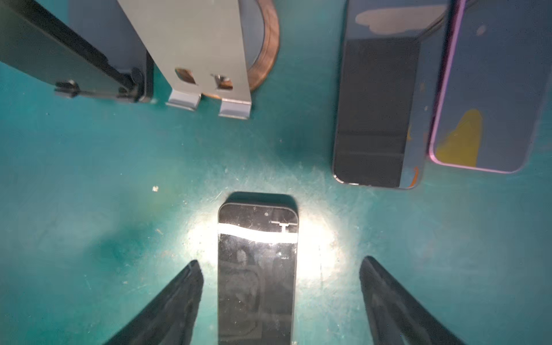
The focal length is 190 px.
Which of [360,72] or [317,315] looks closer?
[360,72]

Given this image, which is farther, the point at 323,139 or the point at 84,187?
the point at 84,187

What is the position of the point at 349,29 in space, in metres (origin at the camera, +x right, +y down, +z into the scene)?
(0.057, -0.096, 0.152)

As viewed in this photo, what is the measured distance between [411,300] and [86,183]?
10.23 inches

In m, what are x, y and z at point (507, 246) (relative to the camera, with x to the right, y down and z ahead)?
(0.198, 0.070, 0.166)

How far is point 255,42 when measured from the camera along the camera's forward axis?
6.33 inches

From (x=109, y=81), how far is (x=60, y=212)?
146 mm

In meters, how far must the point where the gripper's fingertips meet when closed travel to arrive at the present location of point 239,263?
0.099

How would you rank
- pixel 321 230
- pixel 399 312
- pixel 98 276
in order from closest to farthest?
pixel 399 312
pixel 321 230
pixel 98 276

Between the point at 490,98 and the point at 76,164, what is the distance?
36.4cm

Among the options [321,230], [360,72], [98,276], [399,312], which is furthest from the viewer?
[98,276]

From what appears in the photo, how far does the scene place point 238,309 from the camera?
0.185 meters

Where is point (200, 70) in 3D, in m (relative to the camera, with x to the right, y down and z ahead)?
(-0.054, -0.058, 0.136)

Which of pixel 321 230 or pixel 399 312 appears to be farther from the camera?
pixel 321 230

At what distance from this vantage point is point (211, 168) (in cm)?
17.6

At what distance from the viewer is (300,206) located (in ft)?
0.572

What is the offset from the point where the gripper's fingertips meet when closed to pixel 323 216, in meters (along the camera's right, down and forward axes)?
(0.043, -0.003, 0.079)

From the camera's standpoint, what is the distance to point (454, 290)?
17.3cm

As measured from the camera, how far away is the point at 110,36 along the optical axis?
16.7cm

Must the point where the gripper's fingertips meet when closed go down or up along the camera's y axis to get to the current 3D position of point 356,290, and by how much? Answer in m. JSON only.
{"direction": "down", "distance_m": 0.063}

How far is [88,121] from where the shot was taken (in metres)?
0.179

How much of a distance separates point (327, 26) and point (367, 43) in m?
0.034

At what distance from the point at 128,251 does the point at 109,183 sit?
0.065 m

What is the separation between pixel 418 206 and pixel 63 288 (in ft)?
1.167

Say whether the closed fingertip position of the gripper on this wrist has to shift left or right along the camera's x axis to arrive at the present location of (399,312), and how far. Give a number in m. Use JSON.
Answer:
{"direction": "right", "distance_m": 0.043}

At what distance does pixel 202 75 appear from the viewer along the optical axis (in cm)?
14.0

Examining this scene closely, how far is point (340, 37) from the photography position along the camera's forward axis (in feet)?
0.514
